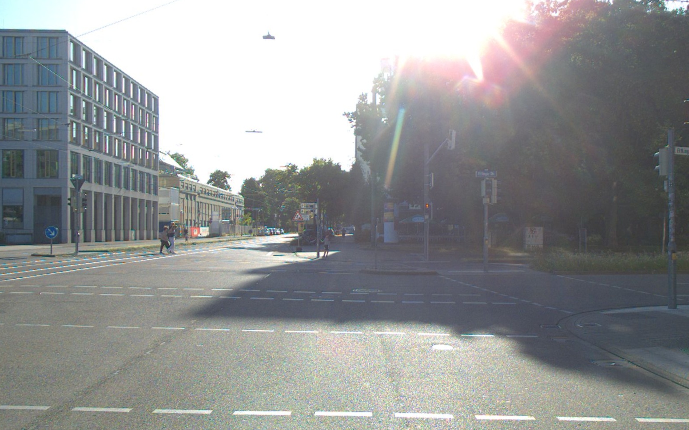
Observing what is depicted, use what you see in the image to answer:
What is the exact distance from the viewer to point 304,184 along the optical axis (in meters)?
76.6

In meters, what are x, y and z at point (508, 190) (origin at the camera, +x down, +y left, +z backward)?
(-1.44, -9.90, -42.85)

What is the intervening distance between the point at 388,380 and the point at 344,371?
637 millimetres

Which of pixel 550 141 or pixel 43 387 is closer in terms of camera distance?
pixel 43 387

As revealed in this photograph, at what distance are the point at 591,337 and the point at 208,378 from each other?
6246 millimetres

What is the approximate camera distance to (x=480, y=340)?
1066cm

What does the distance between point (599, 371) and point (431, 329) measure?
3.70 metres

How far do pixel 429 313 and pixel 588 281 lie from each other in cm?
914

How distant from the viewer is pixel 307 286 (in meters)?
19.7

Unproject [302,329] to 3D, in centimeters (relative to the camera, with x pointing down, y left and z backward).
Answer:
(175, 67, -1143)

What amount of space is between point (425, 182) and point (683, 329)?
29.7 meters

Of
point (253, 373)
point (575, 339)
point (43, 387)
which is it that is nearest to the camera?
point (43, 387)

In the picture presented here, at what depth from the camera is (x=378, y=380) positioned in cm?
777

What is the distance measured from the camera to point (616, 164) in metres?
47.7

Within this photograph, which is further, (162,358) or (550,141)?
(550,141)

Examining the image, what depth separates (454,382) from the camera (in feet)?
25.1

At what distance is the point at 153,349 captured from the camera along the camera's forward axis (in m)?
9.37

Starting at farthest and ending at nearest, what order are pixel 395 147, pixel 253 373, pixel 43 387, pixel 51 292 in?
pixel 395 147 → pixel 51 292 → pixel 253 373 → pixel 43 387

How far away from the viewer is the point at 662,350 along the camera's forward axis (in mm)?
9507

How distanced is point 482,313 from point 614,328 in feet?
9.91

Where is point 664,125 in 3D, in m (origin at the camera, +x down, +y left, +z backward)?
(-4.93, -18.39, -40.67)

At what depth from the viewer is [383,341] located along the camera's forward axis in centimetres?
1040

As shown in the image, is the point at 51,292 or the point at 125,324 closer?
the point at 125,324
